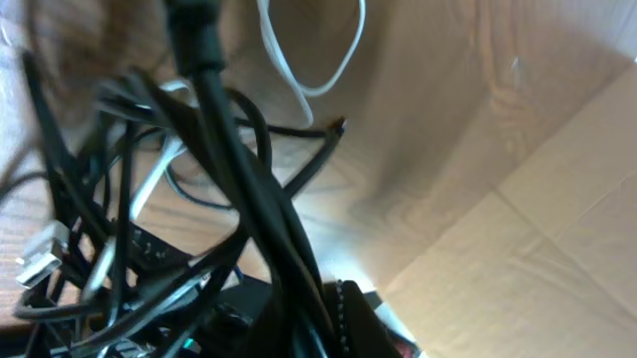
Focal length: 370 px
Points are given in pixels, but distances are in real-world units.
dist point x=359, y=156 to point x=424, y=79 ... 9.7 cm
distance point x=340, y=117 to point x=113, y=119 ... 17.2 cm
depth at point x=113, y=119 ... 18.9 cm
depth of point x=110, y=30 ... 15.9 cm
